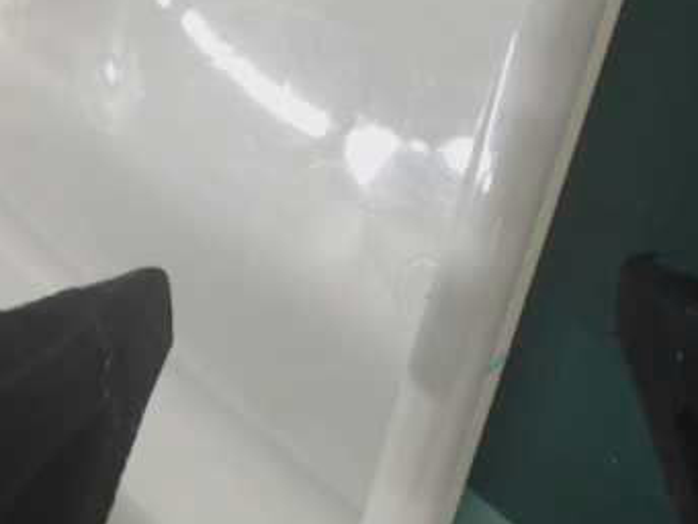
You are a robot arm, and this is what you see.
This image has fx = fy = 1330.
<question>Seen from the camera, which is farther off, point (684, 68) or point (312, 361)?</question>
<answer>point (312, 361)</answer>
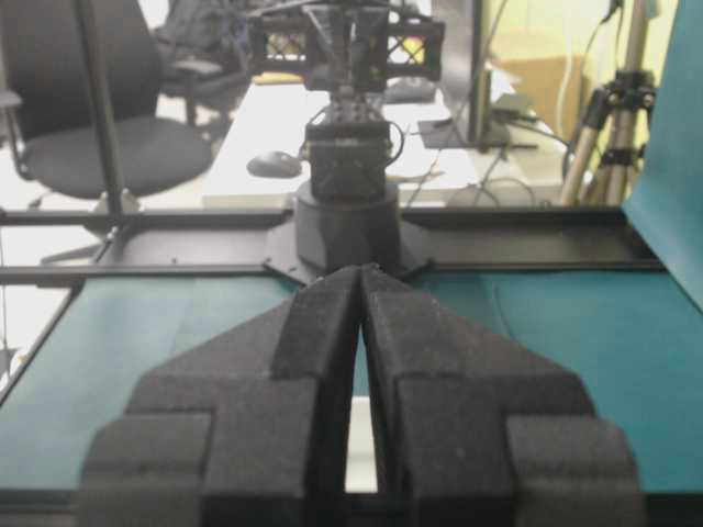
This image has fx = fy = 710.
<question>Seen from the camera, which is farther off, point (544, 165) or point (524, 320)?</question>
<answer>point (544, 165)</answer>
